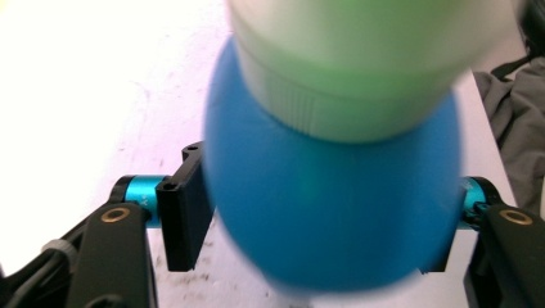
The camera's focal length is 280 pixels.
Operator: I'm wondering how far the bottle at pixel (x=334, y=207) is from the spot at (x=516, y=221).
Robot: Looks like 4.5 cm.
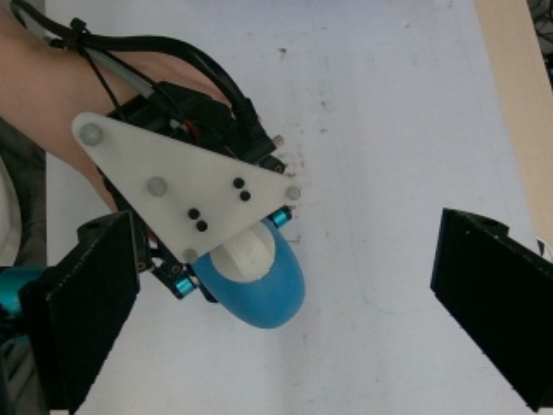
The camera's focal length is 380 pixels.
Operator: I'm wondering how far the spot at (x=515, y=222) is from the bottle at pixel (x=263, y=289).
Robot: Looks like 34.3 cm.
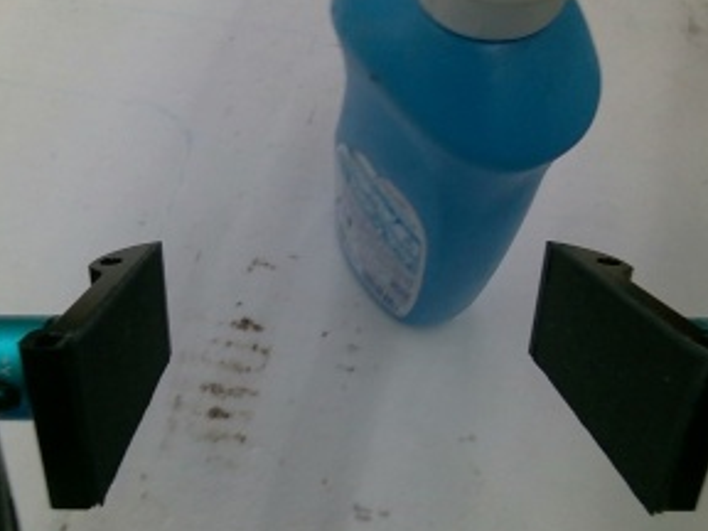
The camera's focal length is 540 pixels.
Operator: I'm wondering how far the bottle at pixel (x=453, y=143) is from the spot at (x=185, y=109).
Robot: Looks like 23.0 cm.
